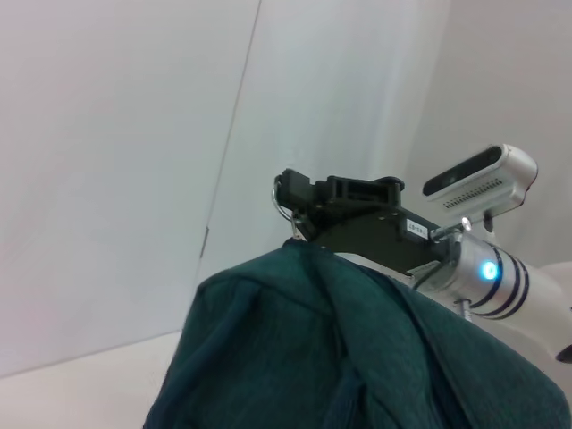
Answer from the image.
Tell me how far into the scene the spot at (x=174, y=329) sits, measured from the camera. Report lengths in inches.
28 inches

The spot at (x=145, y=316) from the spot at (x=391, y=78), distance? Report lengths in inches.
31 inches

What is the Euclidean distance between the spot at (x=96, y=30) and the spot at (x=223, y=167)? Report lengths in inches.
11 inches

The spot at (x=492, y=51): less than 30 inches from camera?
No

